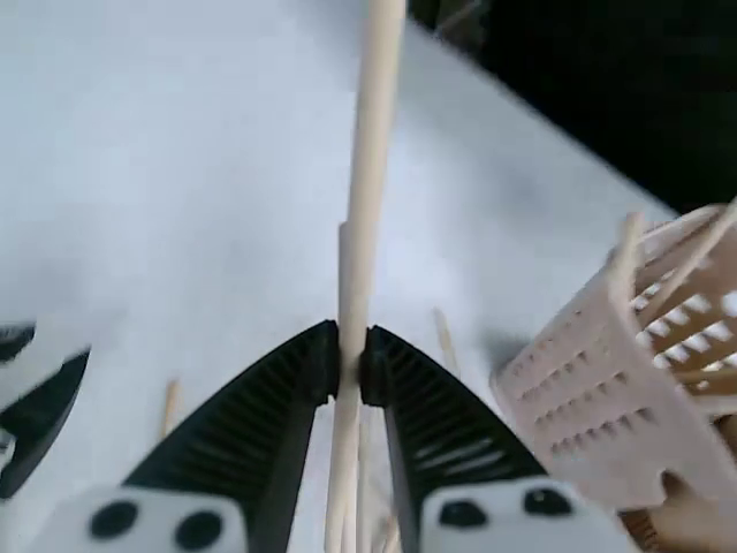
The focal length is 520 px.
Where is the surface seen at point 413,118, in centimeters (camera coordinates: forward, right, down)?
(43.0, 2.9, -13.1)

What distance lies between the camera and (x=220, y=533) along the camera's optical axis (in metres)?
0.072

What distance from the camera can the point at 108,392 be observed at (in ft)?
1.039

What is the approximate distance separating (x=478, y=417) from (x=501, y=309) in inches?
10.70

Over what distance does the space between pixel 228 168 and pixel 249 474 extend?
0.338 metres

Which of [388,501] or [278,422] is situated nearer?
[278,422]

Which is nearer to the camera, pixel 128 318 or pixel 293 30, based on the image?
pixel 128 318

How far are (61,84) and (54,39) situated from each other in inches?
2.01

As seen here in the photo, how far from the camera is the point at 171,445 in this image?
92 mm

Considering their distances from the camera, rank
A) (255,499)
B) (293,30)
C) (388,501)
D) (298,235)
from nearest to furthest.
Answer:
1. (255,499)
2. (388,501)
3. (298,235)
4. (293,30)

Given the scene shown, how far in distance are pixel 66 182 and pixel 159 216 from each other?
0.073 metres

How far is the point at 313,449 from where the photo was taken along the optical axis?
313 millimetres

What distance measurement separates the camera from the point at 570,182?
41.8cm

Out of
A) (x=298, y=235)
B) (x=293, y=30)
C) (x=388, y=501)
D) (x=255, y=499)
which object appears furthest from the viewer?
(x=293, y=30)

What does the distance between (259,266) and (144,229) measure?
3.35 inches

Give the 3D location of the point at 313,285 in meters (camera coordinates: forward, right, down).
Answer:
(0.359, -0.045, 0.006)

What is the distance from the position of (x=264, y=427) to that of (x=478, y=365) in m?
0.264

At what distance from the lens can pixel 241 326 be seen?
34.2 cm

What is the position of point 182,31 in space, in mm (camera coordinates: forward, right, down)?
(443, -167, -208)

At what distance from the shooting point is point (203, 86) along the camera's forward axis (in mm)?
422

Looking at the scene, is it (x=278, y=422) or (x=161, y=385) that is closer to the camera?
(x=278, y=422)

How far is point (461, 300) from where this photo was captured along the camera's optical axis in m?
0.365

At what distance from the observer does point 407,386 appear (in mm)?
115
